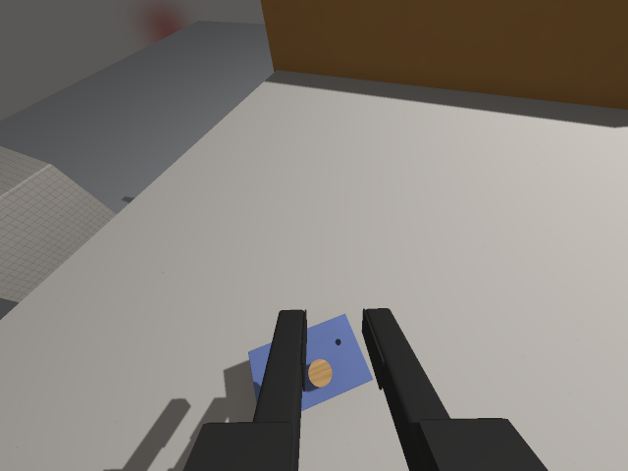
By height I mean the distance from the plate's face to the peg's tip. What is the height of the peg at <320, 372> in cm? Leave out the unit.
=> 1.5
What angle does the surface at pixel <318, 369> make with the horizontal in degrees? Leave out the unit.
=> 0
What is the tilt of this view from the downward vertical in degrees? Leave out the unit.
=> 33
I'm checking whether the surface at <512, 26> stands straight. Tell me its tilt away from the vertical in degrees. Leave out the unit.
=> 0
